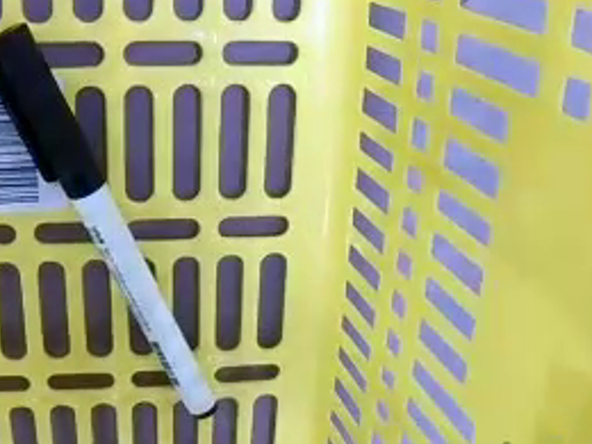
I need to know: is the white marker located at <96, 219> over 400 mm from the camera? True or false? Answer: false
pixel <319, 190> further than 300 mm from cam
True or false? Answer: false
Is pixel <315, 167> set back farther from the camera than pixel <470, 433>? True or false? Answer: true
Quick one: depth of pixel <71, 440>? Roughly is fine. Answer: 270 mm
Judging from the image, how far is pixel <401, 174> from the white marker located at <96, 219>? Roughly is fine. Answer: 84 mm
